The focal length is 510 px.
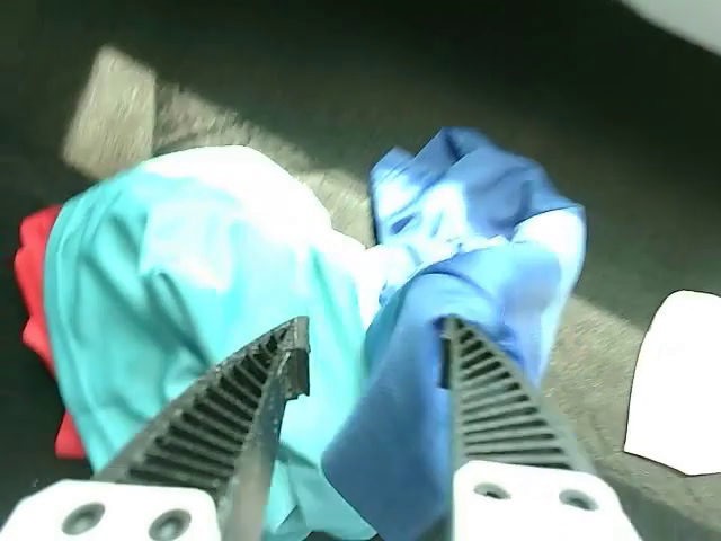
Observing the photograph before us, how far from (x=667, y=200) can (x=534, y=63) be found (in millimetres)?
134

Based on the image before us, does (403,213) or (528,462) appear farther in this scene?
(403,213)

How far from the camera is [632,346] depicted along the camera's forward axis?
330mm

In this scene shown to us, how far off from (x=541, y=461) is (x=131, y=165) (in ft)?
1.136

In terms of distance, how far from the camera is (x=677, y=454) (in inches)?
12.27

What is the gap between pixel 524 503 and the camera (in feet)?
0.244

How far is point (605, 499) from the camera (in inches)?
3.01

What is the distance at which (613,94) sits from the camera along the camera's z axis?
0.371 m

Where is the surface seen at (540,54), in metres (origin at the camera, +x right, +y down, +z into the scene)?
(0.142, -0.154, 0.380)

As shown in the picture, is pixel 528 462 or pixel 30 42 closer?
pixel 528 462

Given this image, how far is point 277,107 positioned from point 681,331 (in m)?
0.310

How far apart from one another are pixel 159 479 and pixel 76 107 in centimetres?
36.8

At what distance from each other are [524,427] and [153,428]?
0.218 feet

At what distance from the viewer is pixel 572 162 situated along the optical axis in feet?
1.179

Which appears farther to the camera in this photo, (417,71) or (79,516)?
(417,71)

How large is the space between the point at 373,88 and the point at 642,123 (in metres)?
0.193

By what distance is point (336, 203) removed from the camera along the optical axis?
353mm

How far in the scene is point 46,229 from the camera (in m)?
0.333

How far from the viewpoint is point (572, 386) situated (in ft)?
1.065

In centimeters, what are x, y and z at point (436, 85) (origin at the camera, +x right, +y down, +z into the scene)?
(6.5, -13.0, 37.6)

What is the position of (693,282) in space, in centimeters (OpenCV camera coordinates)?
(22.8, 1.3, 33.9)
